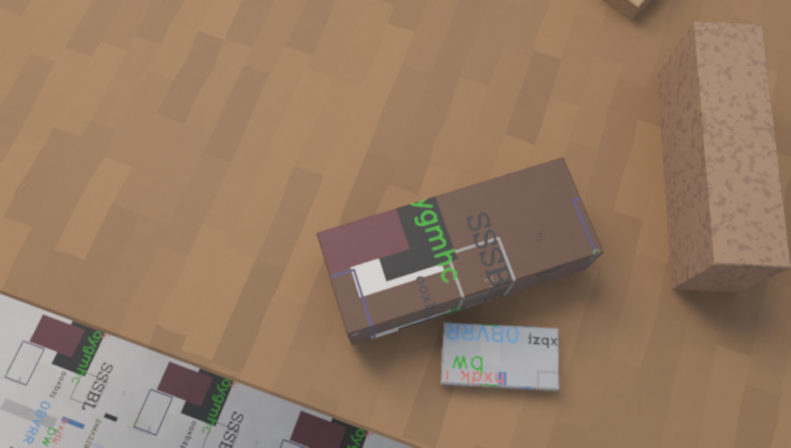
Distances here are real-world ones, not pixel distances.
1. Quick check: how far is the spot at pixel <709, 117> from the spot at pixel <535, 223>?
Approximately 11.2cm
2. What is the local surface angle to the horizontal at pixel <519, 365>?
Approximately 0 degrees
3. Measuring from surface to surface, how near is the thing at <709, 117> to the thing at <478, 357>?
Approximately 7.6cm
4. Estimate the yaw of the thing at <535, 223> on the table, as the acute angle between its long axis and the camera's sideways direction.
Approximately 18 degrees
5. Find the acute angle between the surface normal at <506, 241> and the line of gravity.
Approximately 0 degrees
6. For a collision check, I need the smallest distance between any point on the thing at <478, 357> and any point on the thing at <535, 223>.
Approximately 0.5cm
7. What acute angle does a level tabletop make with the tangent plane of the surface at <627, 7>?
Approximately 90 degrees
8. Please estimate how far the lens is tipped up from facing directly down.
Approximately 17 degrees
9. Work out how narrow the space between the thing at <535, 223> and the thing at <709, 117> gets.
Approximately 5.1cm
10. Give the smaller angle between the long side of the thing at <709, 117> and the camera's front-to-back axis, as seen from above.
Approximately 3 degrees
